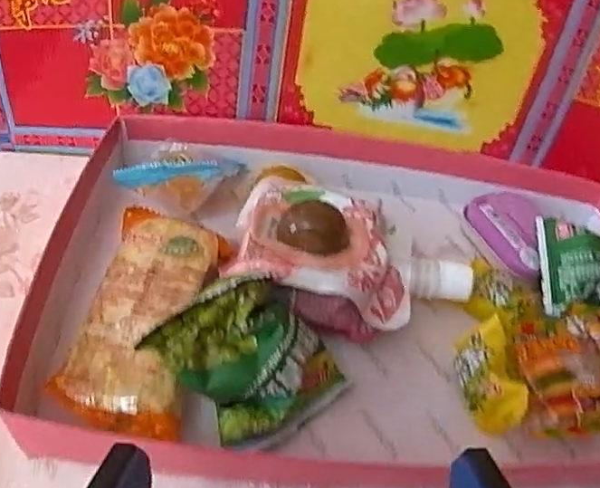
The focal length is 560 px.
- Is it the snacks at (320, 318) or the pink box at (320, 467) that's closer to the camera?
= pink box
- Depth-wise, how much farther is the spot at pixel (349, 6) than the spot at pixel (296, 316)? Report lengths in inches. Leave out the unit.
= 1.6
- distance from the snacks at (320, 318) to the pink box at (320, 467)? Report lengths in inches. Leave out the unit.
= 2.5
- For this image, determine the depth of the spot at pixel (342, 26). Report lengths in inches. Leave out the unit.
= 9.6
